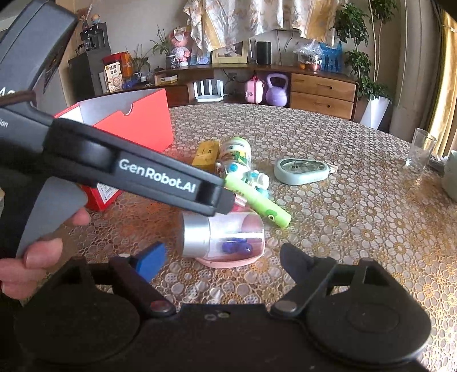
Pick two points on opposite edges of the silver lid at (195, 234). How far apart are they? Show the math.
Actual span ≈ 2.1 cm
Opposite edges: (181, 234), (210, 236)
Apparent span = √((210 − 181)² + (236 − 234)²) = 29 px
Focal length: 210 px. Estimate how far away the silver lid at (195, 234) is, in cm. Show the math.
Distance from the camera = focal length × actual span ÷ apparent span = 210 × 2.1 ÷ 29 = 15.2 cm
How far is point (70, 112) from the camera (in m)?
0.39
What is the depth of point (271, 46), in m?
1.48
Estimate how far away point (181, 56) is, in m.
1.65
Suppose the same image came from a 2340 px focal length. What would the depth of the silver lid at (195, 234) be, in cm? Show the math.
Distance from the camera = focal length × actual span ÷ apparent span = 2340 × 2.1 ÷ 29 = 169.4 cm
